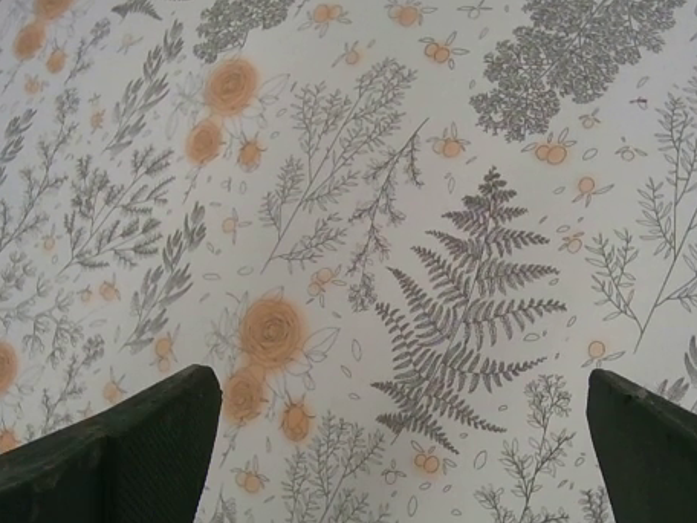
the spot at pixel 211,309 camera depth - 15.2 inches.
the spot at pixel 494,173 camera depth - 13.4 inches.
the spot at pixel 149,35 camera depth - 18.1 inches.
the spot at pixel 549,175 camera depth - 12.9 inches.
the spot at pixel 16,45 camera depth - 20.0 inches.
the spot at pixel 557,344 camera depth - 12.0 inches.
